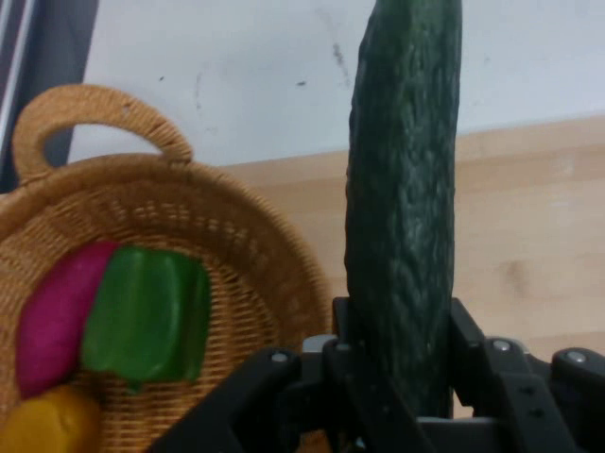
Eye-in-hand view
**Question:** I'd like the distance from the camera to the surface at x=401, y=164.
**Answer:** approximately 0.151 metres

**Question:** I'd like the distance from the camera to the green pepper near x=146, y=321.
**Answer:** approximately 0.316 metres

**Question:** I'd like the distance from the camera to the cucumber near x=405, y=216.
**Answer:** approximately 0.150 metres

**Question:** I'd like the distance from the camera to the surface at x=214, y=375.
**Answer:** approximately 0.357 metres

